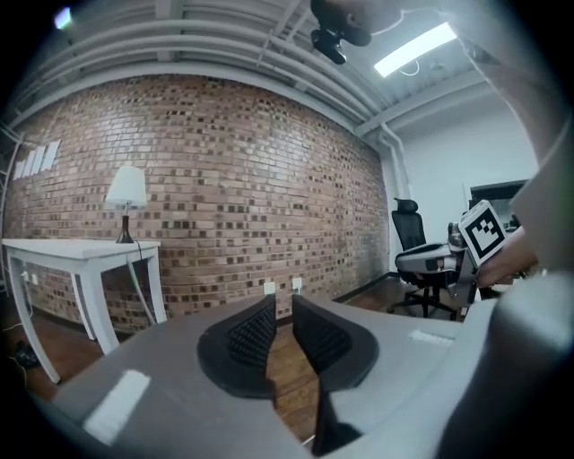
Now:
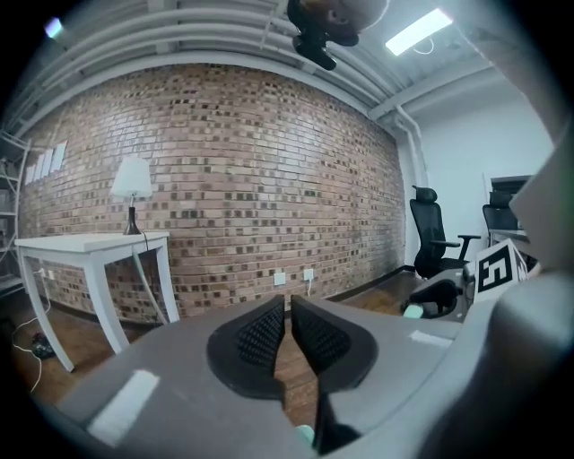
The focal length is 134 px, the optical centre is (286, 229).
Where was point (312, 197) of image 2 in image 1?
[300, 210]
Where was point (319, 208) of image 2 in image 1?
[307, 220]
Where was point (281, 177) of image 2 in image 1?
[271, 191]
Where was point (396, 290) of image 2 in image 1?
[382, 295]
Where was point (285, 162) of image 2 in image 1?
[275, 177]
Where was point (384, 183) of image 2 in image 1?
[368, 195]
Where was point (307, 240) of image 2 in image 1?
[295, 251]
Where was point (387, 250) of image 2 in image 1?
[371, 258]
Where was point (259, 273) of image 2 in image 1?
[249, 283]
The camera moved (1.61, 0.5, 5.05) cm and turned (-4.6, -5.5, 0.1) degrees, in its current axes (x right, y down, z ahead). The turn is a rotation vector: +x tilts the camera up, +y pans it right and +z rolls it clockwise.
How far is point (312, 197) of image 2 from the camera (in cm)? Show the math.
Same point in image 1: (300, 210)
Lens distortion: small
With the camera's turn undone = (300, 210) rotated by (4.6, 5.5, -0.1) degrees = (313, 198)
Parallax in x = 313 - 312 = 1 px, too small to triangulate
Depth ≈ 109.6 cm
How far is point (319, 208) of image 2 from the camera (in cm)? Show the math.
Same point in image 1: (307, 220)
Lens distortion: small
With the camera's turn undone = (307, 220) rotated by (4.6, 5.5, -0.1) degrees = (321, 209)
Parallax in x = 321 - 319 = 2 px, too small to triangulate
Depth ≈ 112.5 cm
